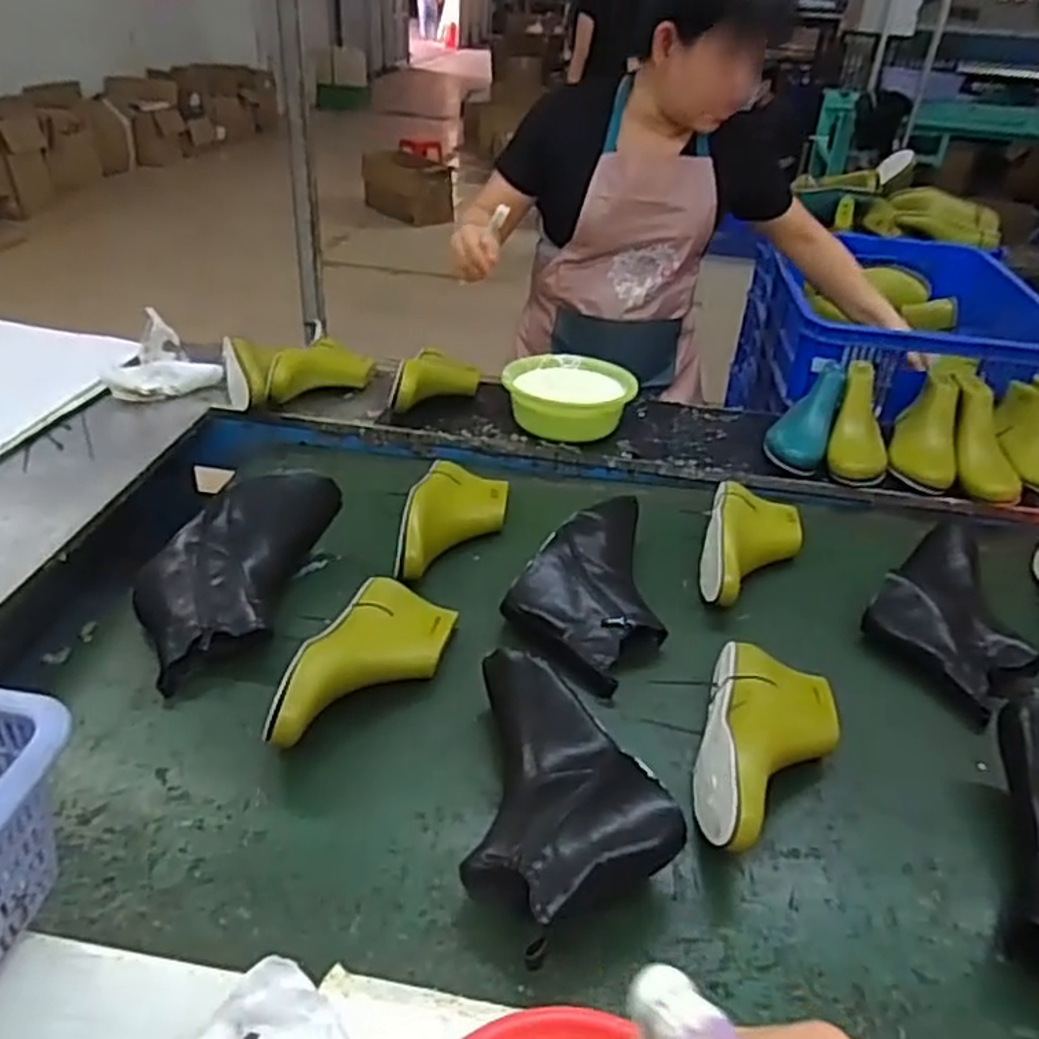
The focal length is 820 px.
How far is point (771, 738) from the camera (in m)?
0.662
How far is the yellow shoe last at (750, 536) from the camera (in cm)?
95.4
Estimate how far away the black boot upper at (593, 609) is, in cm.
89.5
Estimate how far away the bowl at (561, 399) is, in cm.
121.7
